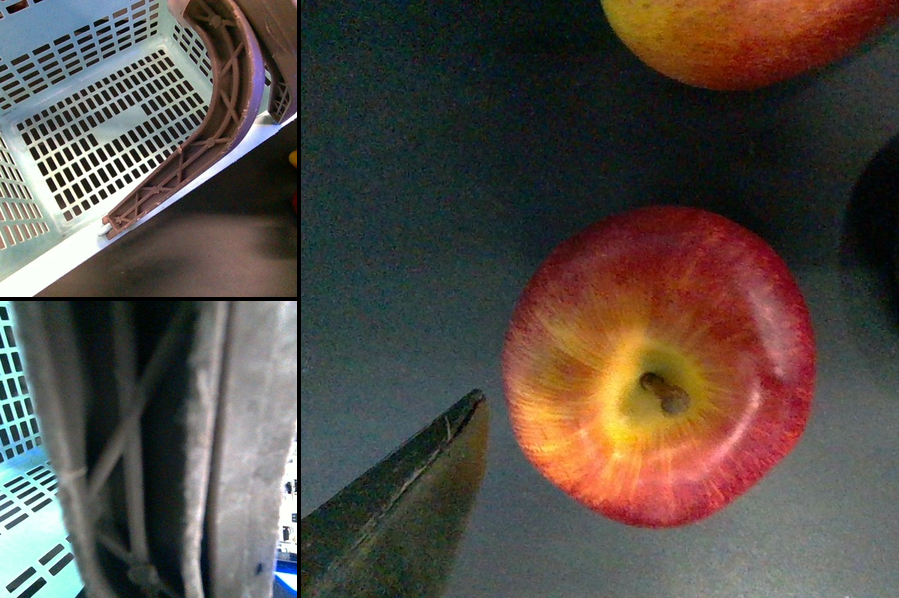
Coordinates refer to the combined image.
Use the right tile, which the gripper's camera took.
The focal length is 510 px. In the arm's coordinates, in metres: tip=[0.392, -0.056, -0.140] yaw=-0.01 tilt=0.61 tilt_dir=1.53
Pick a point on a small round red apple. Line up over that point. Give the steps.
Small round red apple: pixel (658, 363)
Spot straight below the gripper: (692, 407)
Offset right in the picture ≈ -0.008 m
Offset up in the picture ≈ 0.009 m
Picture right, in the arm's axes = (cos(yaw), sin(yaw)) = (cos(-0.01), sin(-0.01)) = (1.000, -0.010)
Picture up, in the arm's axes = (-sin(yaw), cos(yaw)) = (0.010, 1.000)
Move = offset right * picture right + offset up * picture up = -0.008 * (1.000, -0.010) + 0.009 * (0.010, 1.000) = (-0.008, 0.009) m
New position = tip + move = (0.392, -0.056) + (-0.008, 0.009) = (0.384, -0.047) m
Length of the move = sqrt((-0.008)^2 + 0.009^2) = 0.012 m
Lined up before moving (within 0.02 m)? 0.012 < 0.02, so yes
